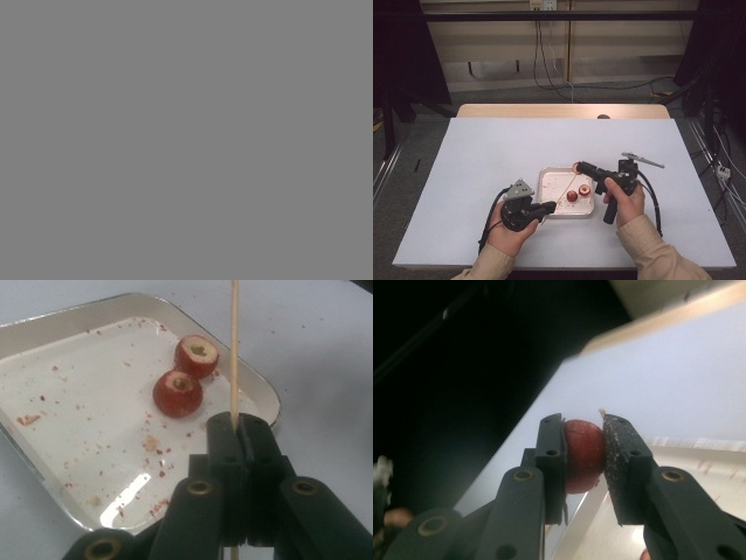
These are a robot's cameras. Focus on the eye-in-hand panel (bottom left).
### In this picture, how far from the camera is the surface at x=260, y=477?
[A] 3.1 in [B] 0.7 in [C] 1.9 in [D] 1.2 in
[A]

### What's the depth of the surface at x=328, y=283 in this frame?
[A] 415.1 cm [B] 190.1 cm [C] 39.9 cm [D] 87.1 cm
[C]

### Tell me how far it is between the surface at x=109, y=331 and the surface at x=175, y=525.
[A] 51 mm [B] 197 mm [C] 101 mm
[B]

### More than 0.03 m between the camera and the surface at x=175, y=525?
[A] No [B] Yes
[B]

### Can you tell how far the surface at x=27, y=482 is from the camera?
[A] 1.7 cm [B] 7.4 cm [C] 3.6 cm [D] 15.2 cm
[D]

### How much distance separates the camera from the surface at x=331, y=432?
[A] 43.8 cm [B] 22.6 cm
[B]

